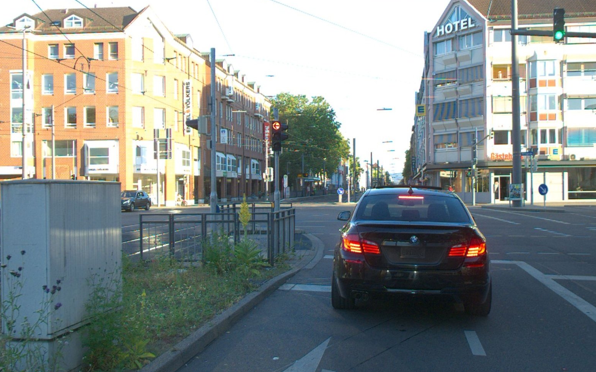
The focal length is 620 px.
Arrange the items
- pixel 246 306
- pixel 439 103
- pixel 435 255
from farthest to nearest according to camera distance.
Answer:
pixel 439 103, pixel 246 306, pixel 435 255

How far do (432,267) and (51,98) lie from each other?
209 ft

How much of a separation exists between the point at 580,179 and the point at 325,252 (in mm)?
57024

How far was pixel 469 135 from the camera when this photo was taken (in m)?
59.6

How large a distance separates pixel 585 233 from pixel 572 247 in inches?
211

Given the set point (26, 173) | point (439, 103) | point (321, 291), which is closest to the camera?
point (321, 291)

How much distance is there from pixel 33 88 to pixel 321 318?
63.5m

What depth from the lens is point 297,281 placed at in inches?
383

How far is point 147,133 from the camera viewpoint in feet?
210

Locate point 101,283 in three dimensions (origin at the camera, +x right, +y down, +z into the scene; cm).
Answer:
(-157, 74, 493)

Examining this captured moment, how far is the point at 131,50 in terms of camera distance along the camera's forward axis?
2481 inches

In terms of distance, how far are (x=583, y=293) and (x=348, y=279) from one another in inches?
170

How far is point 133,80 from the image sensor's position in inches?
2488

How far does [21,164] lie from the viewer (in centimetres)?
6246

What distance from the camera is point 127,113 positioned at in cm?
6263

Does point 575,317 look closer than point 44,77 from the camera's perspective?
Yes

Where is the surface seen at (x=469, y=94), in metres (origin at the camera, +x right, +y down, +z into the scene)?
(16.62, -8.46, 59.61)

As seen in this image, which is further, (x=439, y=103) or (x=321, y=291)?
(x=439, y=103)

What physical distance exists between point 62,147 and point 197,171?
15397 millimetres

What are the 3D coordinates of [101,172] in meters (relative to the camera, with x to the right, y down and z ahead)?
(-19.71, -1.34, 62.18)

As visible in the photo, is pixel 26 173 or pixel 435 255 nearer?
pixel 435 255

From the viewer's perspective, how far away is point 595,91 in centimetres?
5758

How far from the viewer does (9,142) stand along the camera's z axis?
6260 centimetres
